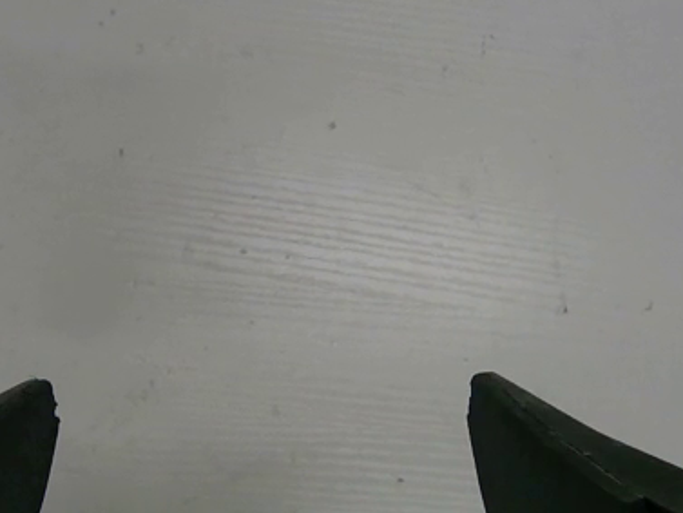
Is the spot at (448, 363) less than 70 centimeters away from where the picture was taken? True or false? -> True
Distance of the spot at (479, 506) from the lens, in centimeters? Round it. -> 29
Determine whether the spot at (20, 430) or the spot at (247, 102) is closer to the camera. -> spot at (20, 430)
Estimate the true distance between the spot at (479, 506) and the spot at (515, 42). In centimeters, please. Round it. -> 20
Please report the distance between the lens and the spot at (334, 468). In centimeters, please. Round it. -> 28
How far into the scene is the spot at (125, 169), counting from the camera, in centimeters? Round it. -> 29
i need the depth for the spot at (515, 42)
In centimeters, please. Round it. -> 32
